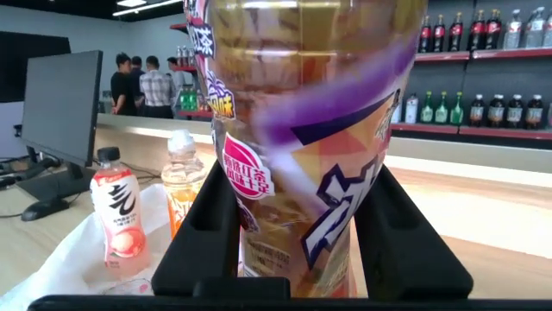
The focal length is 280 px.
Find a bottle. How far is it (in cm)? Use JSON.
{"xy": [114, 184], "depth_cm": 42.0}
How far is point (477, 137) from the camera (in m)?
1.751
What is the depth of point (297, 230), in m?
0.084
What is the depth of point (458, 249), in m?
0.509
